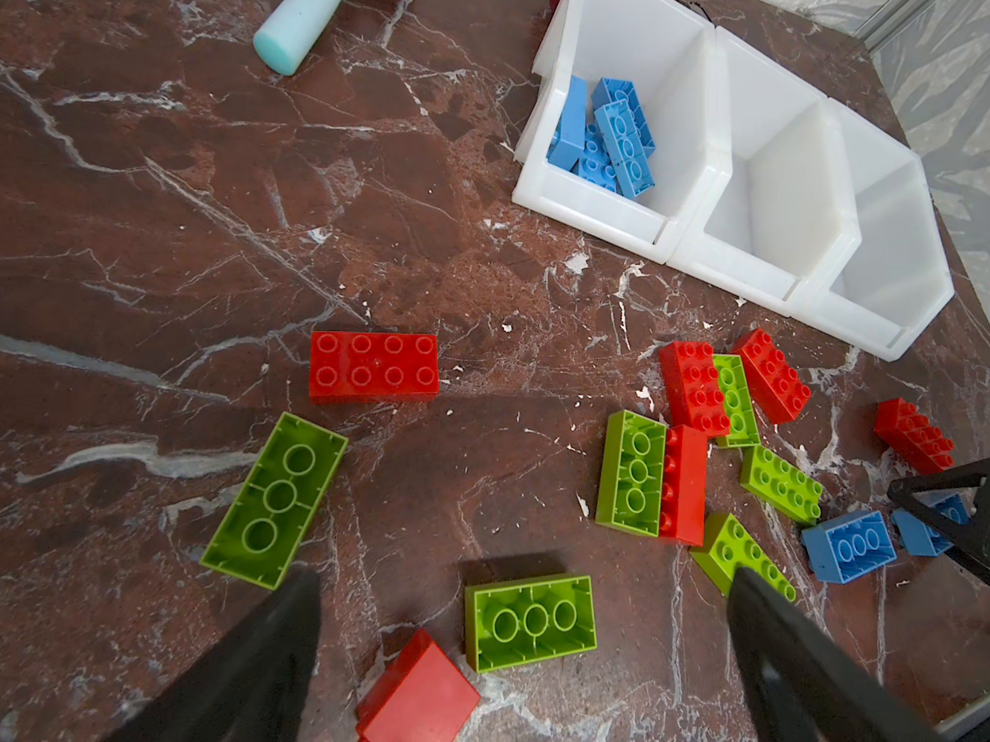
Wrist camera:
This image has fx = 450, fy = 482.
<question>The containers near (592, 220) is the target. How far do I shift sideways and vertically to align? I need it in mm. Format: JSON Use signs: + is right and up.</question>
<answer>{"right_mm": 50, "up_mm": 22}</answer>
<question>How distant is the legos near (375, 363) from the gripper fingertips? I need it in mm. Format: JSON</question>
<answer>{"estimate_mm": 162}</answer>
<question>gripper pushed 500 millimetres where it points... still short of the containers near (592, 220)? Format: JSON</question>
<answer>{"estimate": false}</answer>
